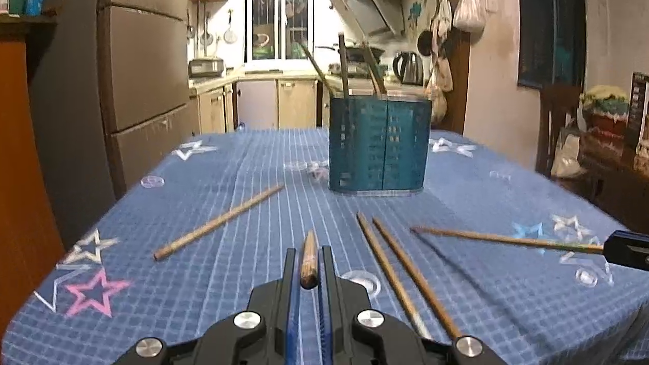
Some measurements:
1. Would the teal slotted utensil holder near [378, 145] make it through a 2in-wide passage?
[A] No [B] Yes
A
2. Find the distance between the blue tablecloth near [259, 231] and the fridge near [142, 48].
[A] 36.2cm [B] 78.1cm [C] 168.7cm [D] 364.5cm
B
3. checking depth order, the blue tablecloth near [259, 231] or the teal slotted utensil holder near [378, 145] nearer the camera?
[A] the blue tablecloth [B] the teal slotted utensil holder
A
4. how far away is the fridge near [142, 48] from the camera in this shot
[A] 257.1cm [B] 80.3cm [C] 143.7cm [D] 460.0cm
B
